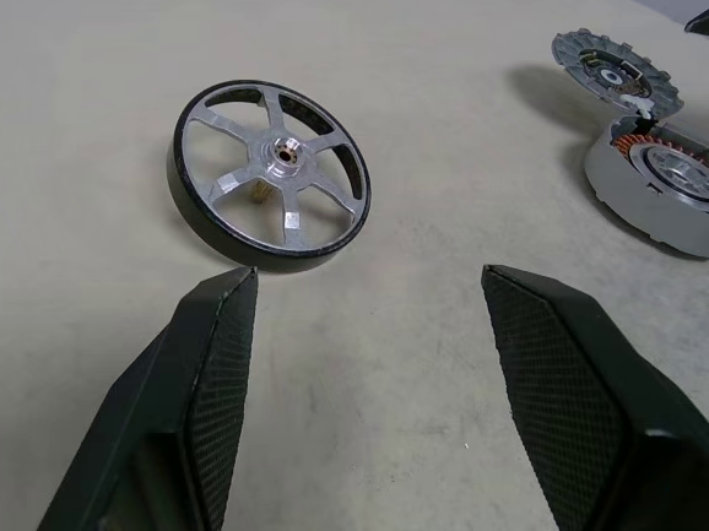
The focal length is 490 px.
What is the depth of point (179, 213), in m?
0.173
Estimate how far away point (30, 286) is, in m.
0.142
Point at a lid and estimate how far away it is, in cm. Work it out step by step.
Location: (623, 77)
Edges: (561, 34), (674, 113)
Apparent size = sqrt((674 - 561)^2 + (113 - 34)^2) = 138 px
True size ≈ 8.4 cm
Distance = focal length * true size / apparent size = 490 * 8.4 / 138 = 29.8 cm
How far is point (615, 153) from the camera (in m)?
0.252
